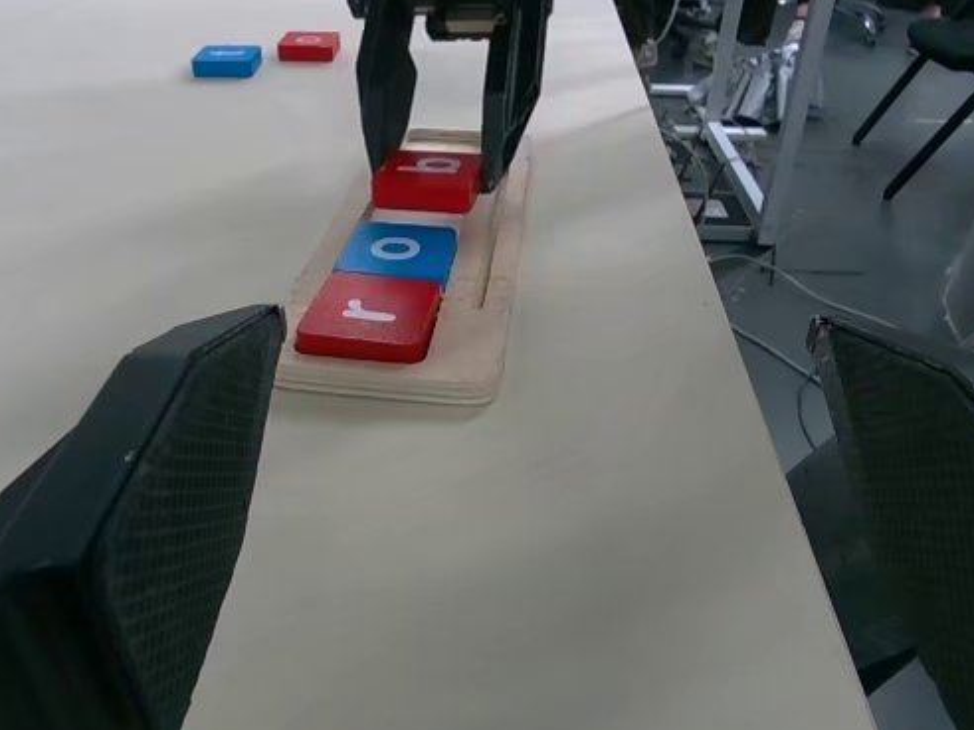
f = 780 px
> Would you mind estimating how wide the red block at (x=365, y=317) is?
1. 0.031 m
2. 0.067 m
1.
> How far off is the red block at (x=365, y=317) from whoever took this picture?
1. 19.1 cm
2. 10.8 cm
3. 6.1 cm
1.
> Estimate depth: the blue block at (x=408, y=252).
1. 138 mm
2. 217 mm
2.
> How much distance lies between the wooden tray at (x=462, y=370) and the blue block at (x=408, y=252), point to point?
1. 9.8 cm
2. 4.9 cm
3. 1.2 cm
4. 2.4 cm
2.
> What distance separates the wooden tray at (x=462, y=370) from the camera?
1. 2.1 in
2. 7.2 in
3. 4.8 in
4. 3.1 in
2.
